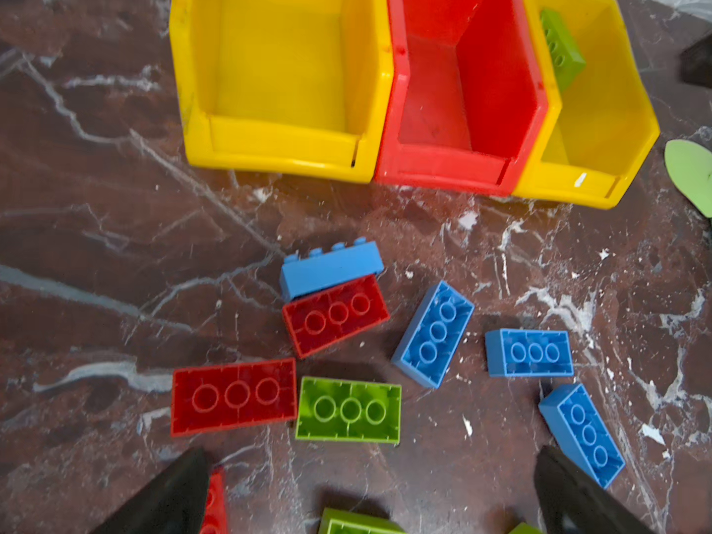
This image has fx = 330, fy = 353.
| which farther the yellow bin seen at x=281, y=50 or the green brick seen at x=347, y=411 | yellow bin |
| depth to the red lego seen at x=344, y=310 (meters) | 0.218 |
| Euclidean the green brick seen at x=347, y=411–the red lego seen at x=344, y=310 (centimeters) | 5.9 |
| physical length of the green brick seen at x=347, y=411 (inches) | 2.5 |
